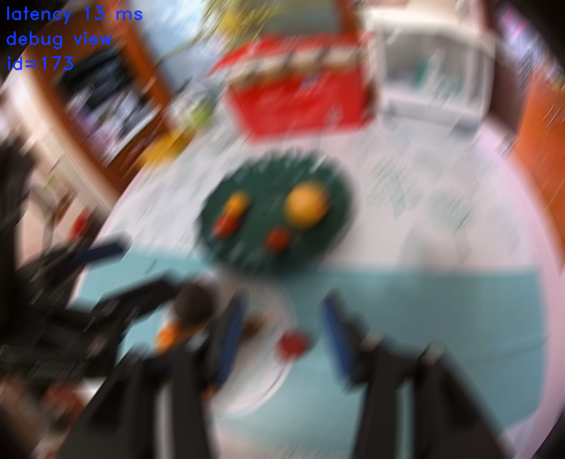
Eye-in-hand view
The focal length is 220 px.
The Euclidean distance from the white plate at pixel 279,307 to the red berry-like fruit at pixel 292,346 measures 0.06 metres.
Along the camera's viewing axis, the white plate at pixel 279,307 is 0.25 metres out.
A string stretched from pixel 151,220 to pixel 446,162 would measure 0.63 metres.
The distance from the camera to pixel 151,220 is 0.43 metres.
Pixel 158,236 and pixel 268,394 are 0.35 metres apart.
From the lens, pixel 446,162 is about 0.31 metres away.
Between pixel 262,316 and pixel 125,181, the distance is 1.45 metres.
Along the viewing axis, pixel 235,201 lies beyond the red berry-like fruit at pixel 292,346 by 0.13 metres.
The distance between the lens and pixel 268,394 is 0.20 metres.
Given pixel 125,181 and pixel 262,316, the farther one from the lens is pixel 125,181.
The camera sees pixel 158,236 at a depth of 0.39 metres.
